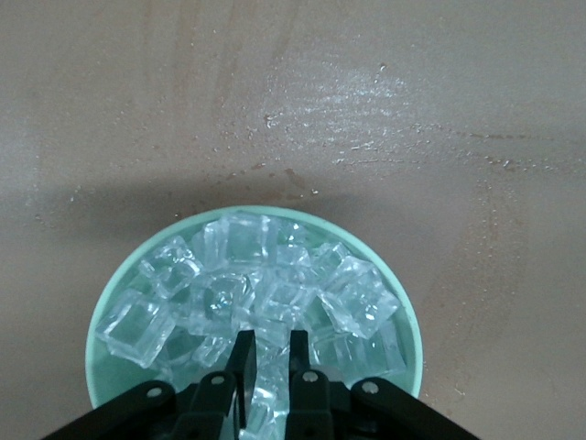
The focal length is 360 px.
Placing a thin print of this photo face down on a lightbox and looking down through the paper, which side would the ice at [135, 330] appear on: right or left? right
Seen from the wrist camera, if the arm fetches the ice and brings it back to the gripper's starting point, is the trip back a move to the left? no
